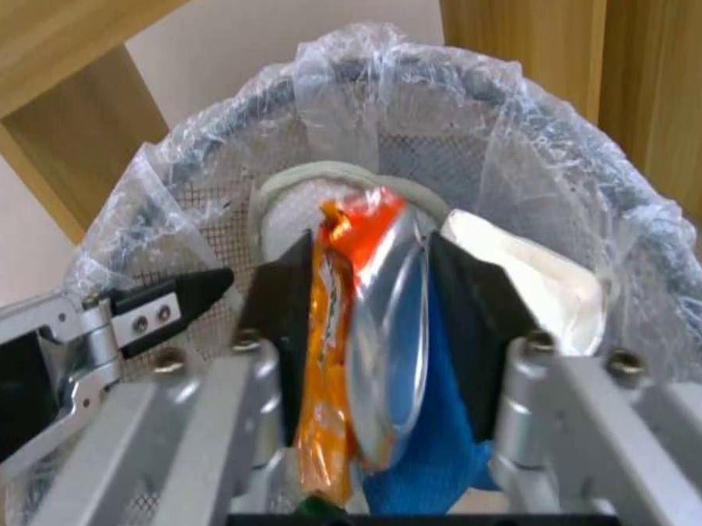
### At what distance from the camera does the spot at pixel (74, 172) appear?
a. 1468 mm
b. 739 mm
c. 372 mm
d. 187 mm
c.

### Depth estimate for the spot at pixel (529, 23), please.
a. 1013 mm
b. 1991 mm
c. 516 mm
c.

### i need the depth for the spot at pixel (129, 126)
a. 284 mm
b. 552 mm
b.

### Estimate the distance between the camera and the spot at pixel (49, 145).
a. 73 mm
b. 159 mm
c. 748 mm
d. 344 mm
d.

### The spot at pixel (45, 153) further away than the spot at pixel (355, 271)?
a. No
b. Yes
b.

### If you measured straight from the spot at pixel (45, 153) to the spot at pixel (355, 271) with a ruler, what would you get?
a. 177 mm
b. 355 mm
b.

